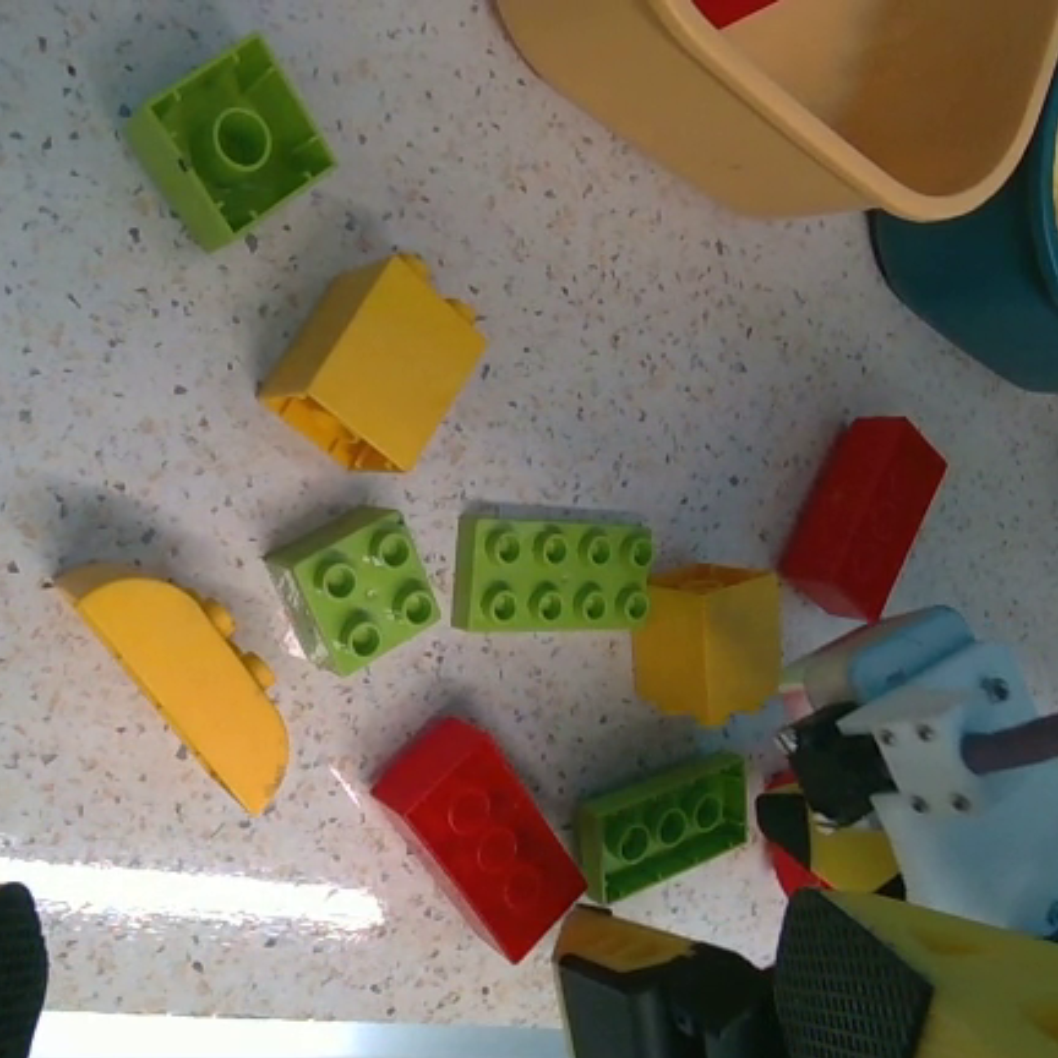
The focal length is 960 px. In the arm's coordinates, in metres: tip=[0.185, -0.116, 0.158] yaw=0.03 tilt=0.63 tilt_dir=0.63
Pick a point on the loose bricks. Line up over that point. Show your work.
Loose bricks: pixel (549, 569)
Where the gripper would land: (84, 658)
Offset right in the image: about 0.126 m
Offset up in the image: about 0.015 m
Image right, in the arm's axes = (cos(yaw), sin(yaw)) = (cos(0.03), sin(0.03)) = (1.000, 0.030)
Image up, in the arm's axes = (-sin(yaw), cos(yaw)) = (-0.030, 1.000)
Move = offset right * image right + offset up * image up = 0.126 * (1.000, 0.030) + 0.015 * (-0.030, 1.000) = (0.126, 0.019) m
Target = tip + move = (0.185, -0.116) + (0.126, 0.019) = (0.311, -0.097) m
Distance to move = sqrt(0.126^2 + 0.019^2) = 0.127 m
Lined up to begin with (within 0.02 m)? 0.127 >= 0.02, so no
